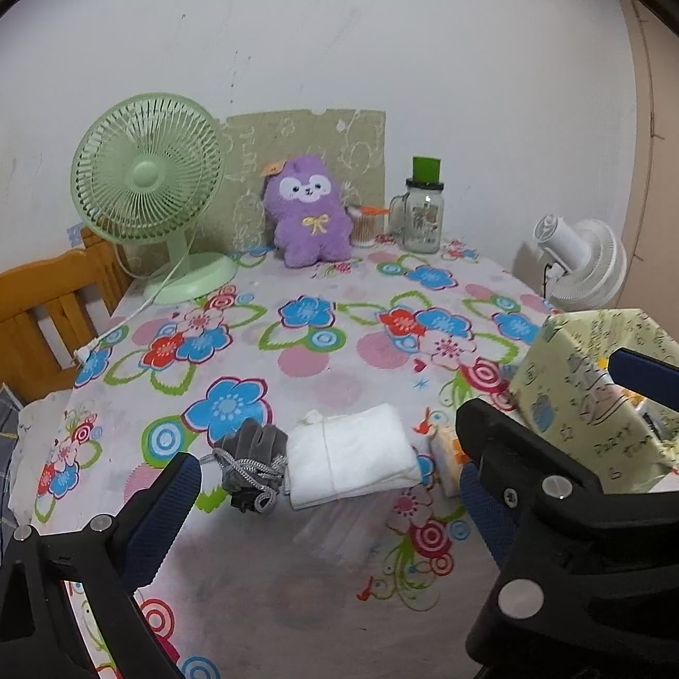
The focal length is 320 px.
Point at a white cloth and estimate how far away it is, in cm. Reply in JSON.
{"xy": [343, 456], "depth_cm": 20.8}
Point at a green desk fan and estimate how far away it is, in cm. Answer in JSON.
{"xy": [149, 163], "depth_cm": 29.1}
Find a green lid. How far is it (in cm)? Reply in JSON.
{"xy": [424, 168], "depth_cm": 47.7}
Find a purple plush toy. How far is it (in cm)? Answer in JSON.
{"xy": [305, 208], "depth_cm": 49.5}
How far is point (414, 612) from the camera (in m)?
0.151
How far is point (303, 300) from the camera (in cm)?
44.2
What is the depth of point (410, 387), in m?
0.305
